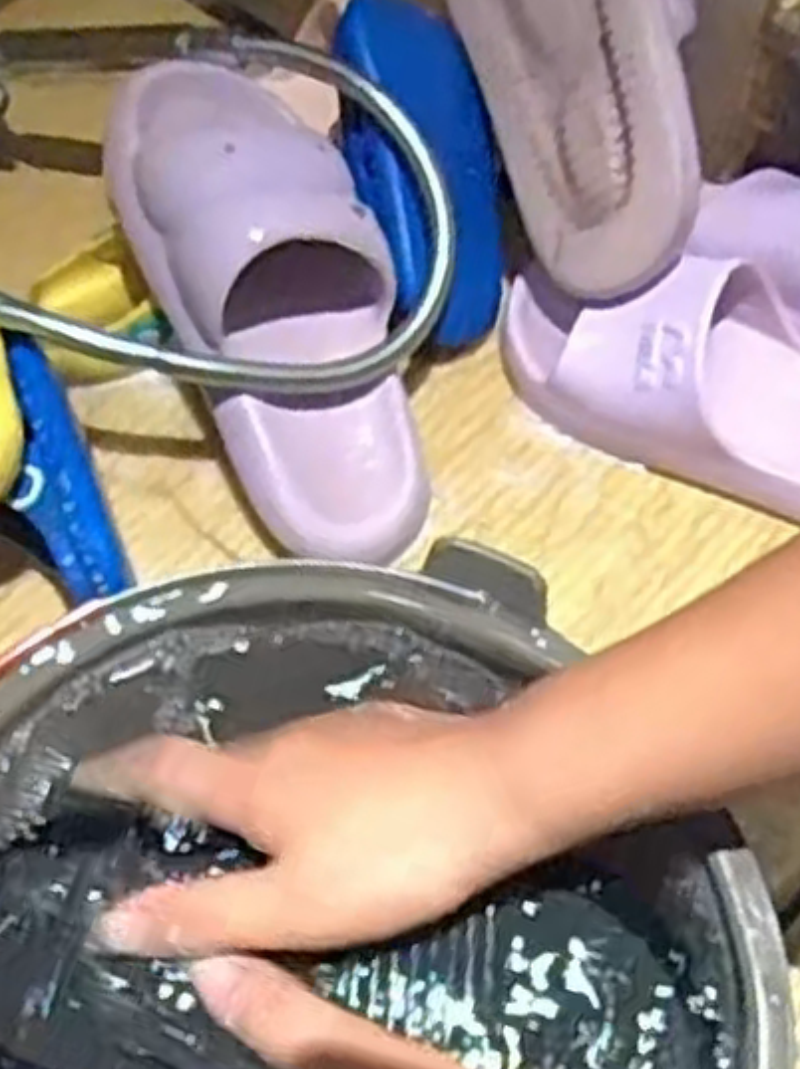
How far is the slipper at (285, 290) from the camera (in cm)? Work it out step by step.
Edge pixels: (165, 64), (394, 560)
True size parallel to the image plane ≈ 26.6 cm
Size in pixels = √((394 - 165)² + (560 - 64)²) = 546 px
Focal length ≈ 1310 px
Distance from the camera = focal length · true size / size in pixels = 1310 · 26.6 / 546 = 63.8 cm
